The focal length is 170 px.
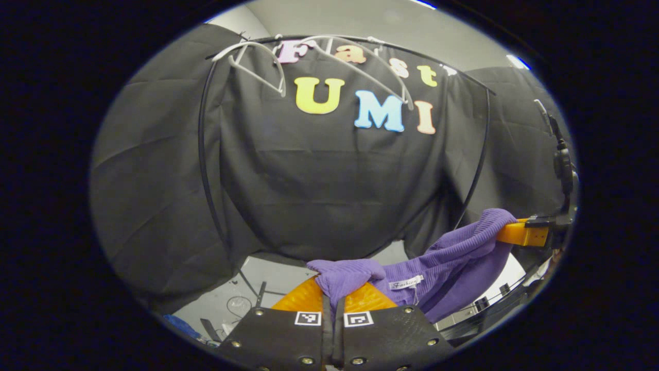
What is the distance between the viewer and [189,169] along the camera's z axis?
2.141 ft

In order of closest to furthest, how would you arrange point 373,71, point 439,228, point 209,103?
1. point 209,103
2. point 373,71
3. point 439,228

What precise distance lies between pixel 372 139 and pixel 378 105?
0.277 m

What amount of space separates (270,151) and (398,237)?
1390 millimetres

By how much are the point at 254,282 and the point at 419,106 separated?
179.1 cm

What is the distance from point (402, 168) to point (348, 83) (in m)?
0.780

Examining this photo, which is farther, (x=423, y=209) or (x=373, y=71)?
(x=423, y=209)

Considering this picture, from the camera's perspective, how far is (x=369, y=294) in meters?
0.091

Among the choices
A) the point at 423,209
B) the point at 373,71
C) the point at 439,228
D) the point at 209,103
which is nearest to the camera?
the point at 209,103

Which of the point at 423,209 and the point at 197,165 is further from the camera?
the point at 423,209

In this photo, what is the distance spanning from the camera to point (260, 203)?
3.345 feet

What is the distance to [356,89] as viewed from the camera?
91.3 cm

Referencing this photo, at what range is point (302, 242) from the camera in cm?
111.6

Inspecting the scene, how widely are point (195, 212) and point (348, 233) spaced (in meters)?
1.026

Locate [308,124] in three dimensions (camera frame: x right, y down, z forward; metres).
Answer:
(-0.136, -0.448, 0.951)

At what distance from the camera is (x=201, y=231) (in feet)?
2.254

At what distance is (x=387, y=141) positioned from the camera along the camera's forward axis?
3.344 ft

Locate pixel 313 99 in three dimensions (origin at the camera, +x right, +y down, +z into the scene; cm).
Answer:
(-10.9, -65.9, 92.4)

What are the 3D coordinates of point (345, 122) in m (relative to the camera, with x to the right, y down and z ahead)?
(0.101, -0.473, 0.972)

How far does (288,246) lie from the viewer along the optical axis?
1100 millimetres

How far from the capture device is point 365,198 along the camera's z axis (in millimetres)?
1104

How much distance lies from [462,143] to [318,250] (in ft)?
4.669

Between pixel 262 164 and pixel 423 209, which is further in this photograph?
pixel 423 209
